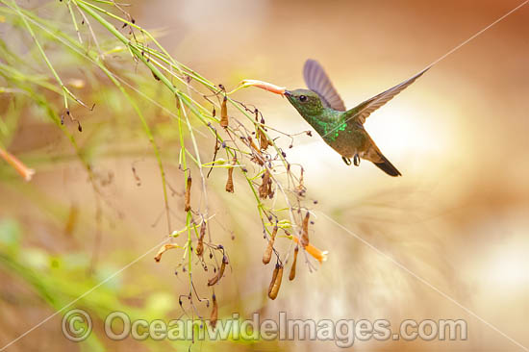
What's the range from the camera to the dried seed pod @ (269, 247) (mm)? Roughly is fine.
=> I'd say 422 mm.
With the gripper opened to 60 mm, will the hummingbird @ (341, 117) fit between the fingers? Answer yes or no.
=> No.
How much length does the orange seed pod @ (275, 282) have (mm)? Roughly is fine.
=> About 20 mm, I think.
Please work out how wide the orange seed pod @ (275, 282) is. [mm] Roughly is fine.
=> About 5 mm.
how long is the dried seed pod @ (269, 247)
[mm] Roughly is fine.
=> Roughly 21 mm.
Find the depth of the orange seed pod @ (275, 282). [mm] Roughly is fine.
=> Looks like 437 mm.
